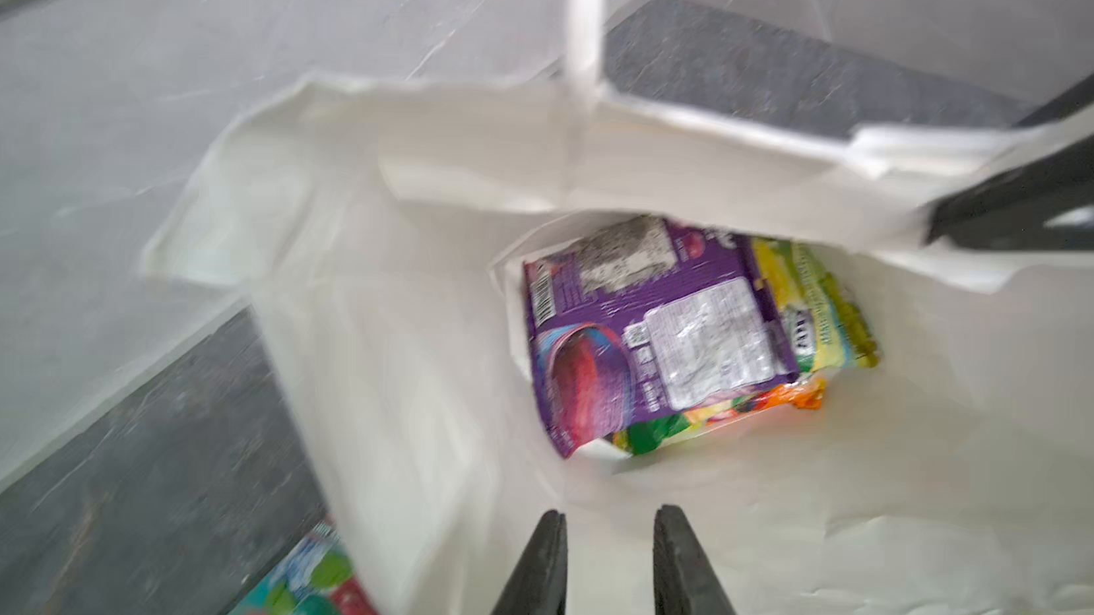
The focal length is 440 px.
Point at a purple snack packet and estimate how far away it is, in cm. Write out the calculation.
Pixel: (656, 333)
Endpoints: (532, 360), (755, 285)
Size in pixels = sqrt((755 - 532)^2 + (360 - 285)^2) = 235 px
True size ≈ 13.4 cm
Depth = focal length * true size / size in pixels = 440 * 13.4 / 235 = 25.1 cm
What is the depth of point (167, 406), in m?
0.34
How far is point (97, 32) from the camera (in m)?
0.28
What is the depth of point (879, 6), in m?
0.53
